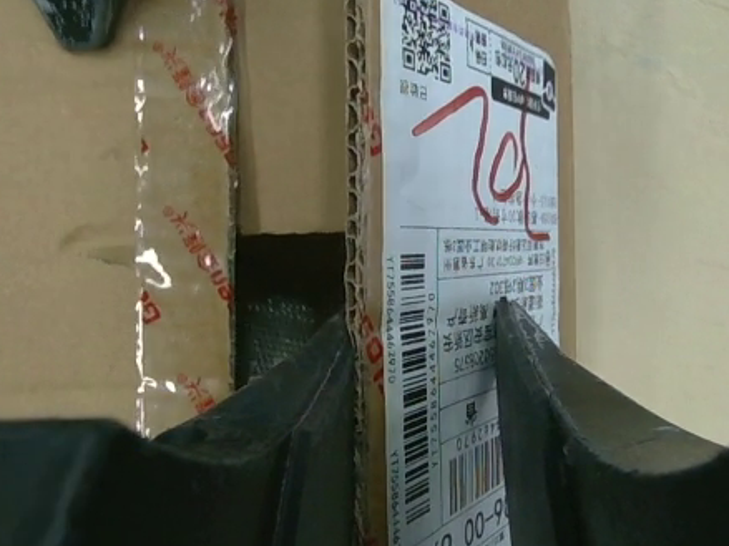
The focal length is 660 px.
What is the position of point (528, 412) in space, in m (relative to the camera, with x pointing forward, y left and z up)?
(0.084, -0.021, -0.018)

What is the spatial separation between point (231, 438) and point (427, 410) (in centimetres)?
6.3

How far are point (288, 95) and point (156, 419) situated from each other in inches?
3.51

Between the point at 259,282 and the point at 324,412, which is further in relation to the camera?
the point at 259,282

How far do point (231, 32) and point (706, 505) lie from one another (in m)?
0.167

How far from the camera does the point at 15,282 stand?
17.3cm

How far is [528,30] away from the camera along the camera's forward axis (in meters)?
0.159

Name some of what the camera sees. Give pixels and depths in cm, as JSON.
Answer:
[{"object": "white shipping label", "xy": [477, 209], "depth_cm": 14.8}]

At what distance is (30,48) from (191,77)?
0.040 m

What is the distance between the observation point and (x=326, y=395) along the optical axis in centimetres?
9.6

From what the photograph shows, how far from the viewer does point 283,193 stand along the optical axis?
0.571 ft

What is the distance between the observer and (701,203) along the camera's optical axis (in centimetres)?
36.9

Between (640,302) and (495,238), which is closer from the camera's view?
(495,238)

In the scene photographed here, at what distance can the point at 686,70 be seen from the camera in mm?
366

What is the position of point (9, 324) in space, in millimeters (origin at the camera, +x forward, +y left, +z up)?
(173, 88, -12)

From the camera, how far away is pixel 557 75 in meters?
0.168

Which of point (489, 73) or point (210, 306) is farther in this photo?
point (210, 306)

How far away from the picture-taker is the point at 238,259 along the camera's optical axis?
18.0cm
